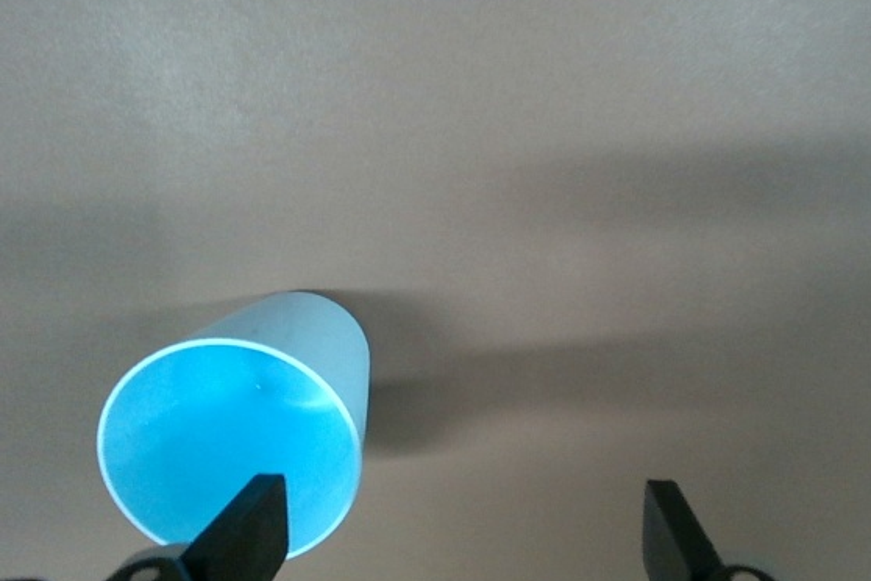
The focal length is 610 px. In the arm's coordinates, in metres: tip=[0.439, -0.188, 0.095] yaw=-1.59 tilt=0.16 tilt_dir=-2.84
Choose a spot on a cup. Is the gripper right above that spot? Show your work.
Cup: at (258, 394)
Where the gripper would land: (468, 370)
Gap right in the picture ≈ -0.090 m
Gap up in the picture ≈ -0.006 m
Picture right, in the arm's axes = (cos(yaw), sin(yaw)) = (cos(-1.59), sin(-1.59)) = (-0.019, -1.000)
Picture up, in the arm's axes = (-sin(yaw), cos(yaw)) = (1.000, -0.019)
Move = gap right × picture right + gap up × picture up = -0.090 × (-0.019, -1.000) + (-0.006) × (1.000, -0.019) = (-0.004, 0.090) m
Goal = tip + move = (0.439, -0.188) + (-0.004, 0.090) = (0.435, -0.098) m
Distance to move = √((-0.004)² + 0.090²) = 0.090 m
Lined up (within 0.02 m)? 0.090 ≥ 0.02, so no
